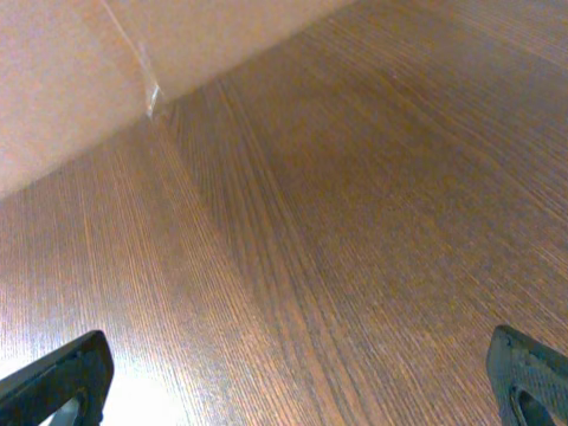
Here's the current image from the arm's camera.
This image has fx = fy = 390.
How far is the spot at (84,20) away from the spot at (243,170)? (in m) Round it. 0.20m.
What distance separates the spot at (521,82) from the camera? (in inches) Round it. 12in.
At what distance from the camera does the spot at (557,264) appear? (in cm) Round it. 20cm.
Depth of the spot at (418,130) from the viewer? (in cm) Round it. 29cm.
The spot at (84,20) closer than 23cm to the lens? Nope.
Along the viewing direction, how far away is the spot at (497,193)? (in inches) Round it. 9in.
